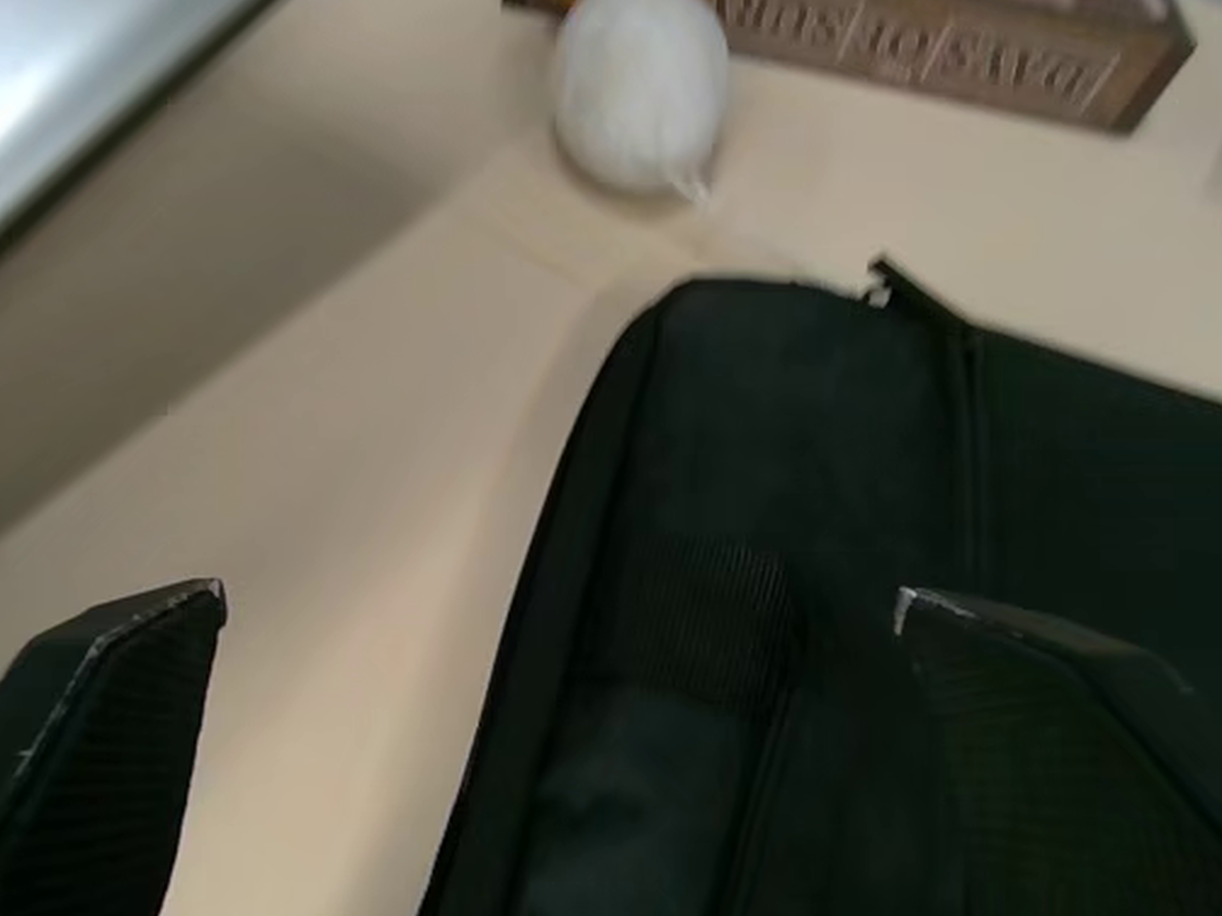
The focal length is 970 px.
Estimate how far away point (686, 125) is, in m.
0.336
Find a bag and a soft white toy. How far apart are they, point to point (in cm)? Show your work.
Bag: at (698, 895), depth ≈ 18.6 cm
Soft white toy: at (642, 44), depth ≈ 33.6 cm
Difference across the image ≈ 24.1 cm
Depth difference = 33.6 - 18.6 = 15.0 cm
Total distance = √(difference across the image² + depth difference²) = √(24.1² + 15.0²) = 28.4 cm
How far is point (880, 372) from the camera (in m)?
0.266
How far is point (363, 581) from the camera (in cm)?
23.5
